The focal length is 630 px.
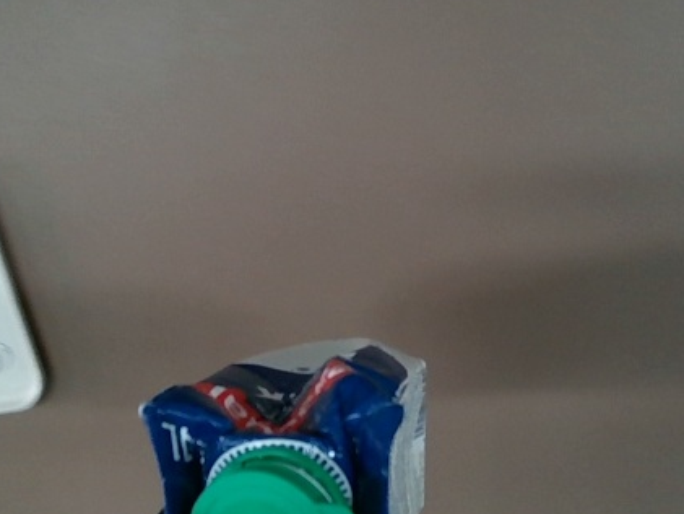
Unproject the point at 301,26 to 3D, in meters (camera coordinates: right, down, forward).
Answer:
(-0.030, -0.165, 0.458)

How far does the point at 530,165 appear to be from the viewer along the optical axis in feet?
1.539

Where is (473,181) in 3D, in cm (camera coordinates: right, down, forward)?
(9.8, -5.6, 47.6)

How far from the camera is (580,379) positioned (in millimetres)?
509

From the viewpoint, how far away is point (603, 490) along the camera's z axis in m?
0.534

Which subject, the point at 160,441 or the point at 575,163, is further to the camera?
the point at 575,163

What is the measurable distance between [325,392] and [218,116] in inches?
15.25

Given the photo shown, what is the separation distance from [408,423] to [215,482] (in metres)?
0.269

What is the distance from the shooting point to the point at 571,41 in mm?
445

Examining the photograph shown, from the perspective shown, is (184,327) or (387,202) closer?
(387,202)

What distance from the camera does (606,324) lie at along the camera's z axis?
496mm

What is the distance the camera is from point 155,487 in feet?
1.879

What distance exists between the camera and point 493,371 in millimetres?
514

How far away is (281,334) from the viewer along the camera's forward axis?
1.712ft

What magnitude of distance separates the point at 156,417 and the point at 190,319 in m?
0.417

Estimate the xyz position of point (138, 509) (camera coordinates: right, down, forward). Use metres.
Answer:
(-0.194, 0.241, 0.582)

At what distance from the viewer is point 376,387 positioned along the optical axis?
0.127m

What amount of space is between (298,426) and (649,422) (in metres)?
0.483

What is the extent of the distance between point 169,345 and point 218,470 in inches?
17.22

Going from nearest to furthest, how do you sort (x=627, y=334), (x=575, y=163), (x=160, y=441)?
1. (x=160, y=441)
2. (x=575, y=163)
3. (x=627, y=334)

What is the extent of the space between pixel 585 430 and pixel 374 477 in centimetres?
45.7

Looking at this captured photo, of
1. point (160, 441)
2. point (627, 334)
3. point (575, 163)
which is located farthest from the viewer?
point (627, 334)

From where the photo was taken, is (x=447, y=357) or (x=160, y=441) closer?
(x=160, y=441)
